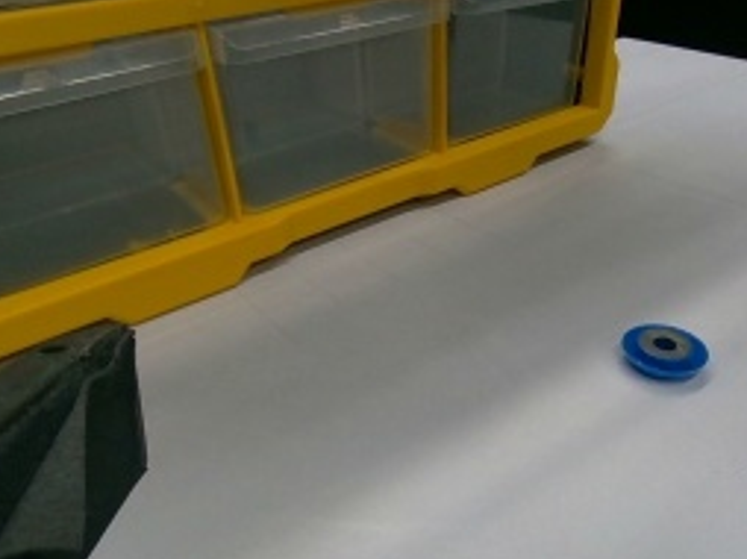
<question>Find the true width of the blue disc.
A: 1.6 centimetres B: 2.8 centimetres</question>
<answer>B</answer>
